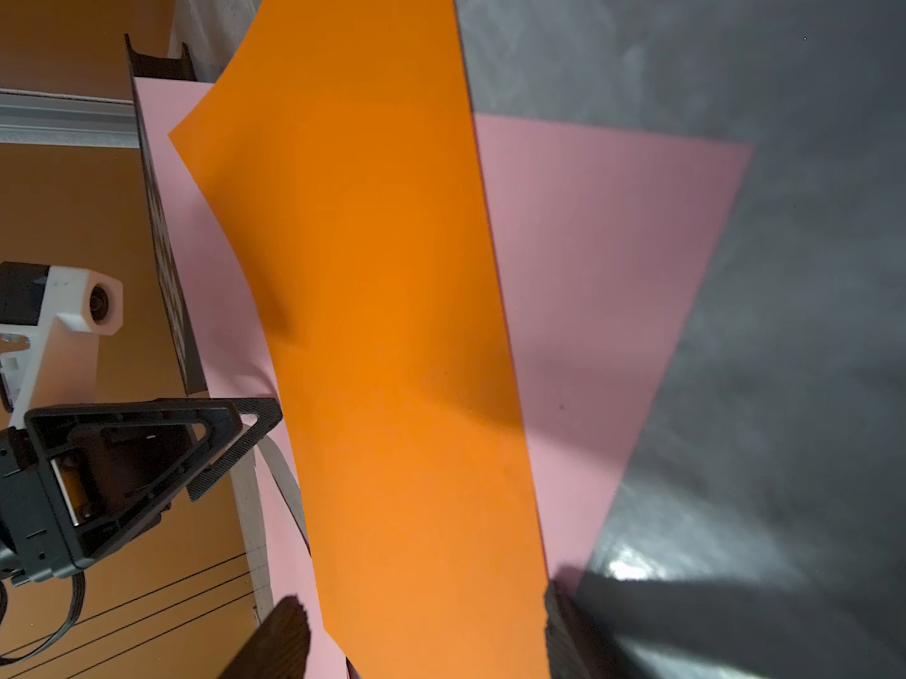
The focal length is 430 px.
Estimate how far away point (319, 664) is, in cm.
34.6
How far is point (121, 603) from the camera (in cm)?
64.8
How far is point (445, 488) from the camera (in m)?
0.127
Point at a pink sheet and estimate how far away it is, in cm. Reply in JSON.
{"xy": [611, 205], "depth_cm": 7.0}
